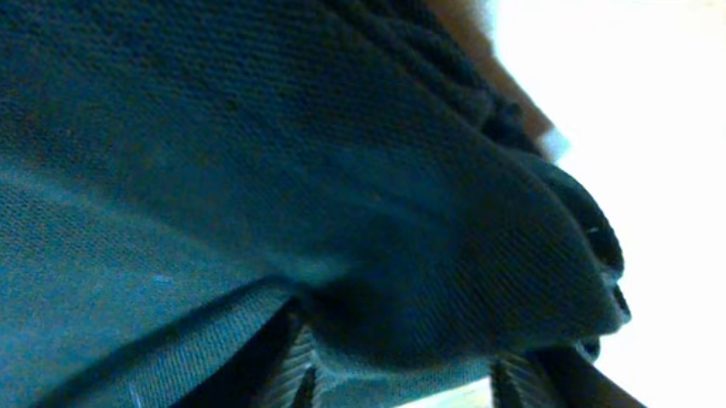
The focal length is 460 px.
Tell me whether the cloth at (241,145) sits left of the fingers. yes
